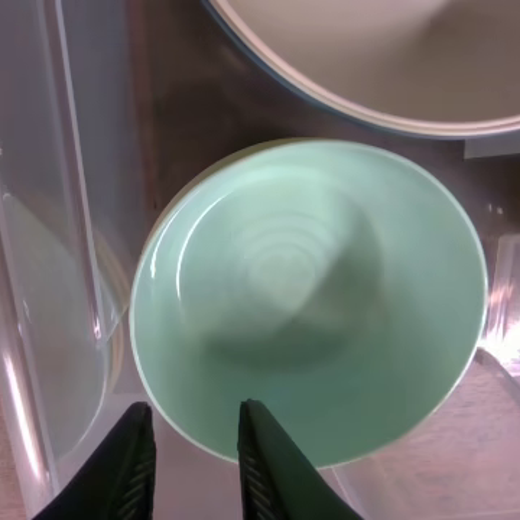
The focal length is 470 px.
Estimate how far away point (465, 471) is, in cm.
26.6
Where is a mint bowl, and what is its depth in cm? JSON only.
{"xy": [308, 298], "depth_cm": 21.2}
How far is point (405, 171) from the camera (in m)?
0.16
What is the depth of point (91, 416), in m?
0.25
